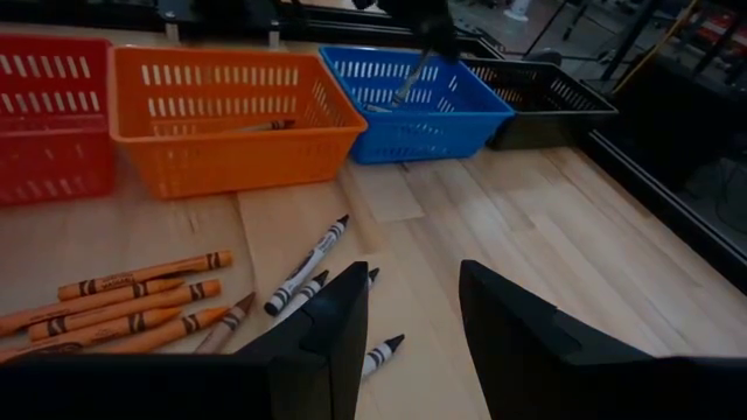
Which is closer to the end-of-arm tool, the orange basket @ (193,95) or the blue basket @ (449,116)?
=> The blue basket.
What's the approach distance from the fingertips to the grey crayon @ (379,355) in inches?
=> Roughly 3 inches.
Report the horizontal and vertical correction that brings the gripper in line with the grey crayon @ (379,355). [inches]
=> 0 inches left and 3 inches down.
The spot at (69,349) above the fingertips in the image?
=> No.
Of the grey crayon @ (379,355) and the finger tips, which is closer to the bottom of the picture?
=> The grey crayon @ (379,355).
